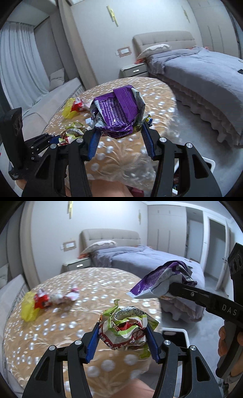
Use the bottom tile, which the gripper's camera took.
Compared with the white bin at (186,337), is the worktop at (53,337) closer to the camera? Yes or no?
Yes.
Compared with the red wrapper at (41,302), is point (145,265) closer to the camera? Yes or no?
No.
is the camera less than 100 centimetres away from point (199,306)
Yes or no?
Yes.
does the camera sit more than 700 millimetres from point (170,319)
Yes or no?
Yes.
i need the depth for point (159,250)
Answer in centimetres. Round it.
Roughly 292 centimetres.
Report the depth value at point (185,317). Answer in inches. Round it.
Roughly 31 inches.
